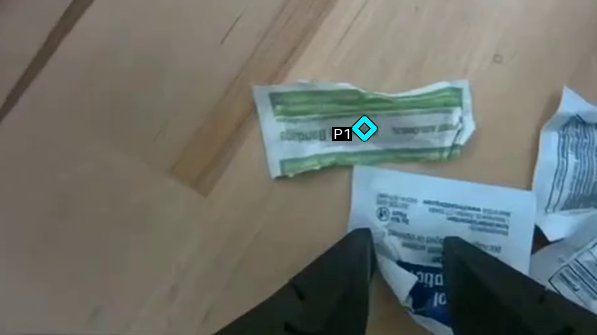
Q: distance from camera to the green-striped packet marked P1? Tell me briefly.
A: Approximately 105 mm.
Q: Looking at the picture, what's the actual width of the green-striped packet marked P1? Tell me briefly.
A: Just about 19 mm.
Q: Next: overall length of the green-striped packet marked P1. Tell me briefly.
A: About 56 mm.
